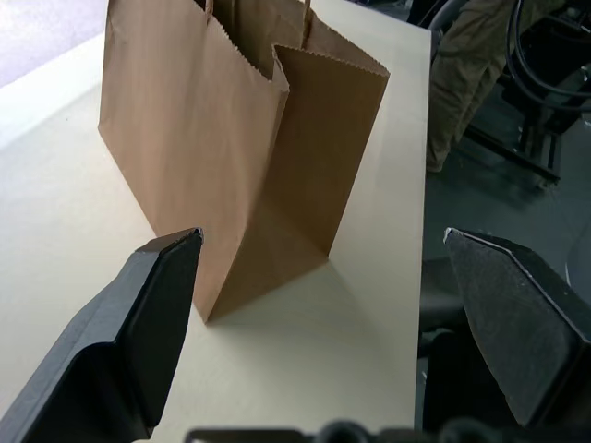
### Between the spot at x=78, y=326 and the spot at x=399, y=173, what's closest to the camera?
The spot at x=78, y=326.

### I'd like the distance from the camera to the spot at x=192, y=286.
Approximately 3.8 in.

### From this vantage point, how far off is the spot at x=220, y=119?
Approximately 6.8 in.

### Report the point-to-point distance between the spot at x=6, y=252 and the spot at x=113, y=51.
Approximately 6.1 in.

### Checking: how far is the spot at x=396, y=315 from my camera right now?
Approximately 9.9 in.

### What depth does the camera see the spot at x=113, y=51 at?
Approximately 10.2 in.

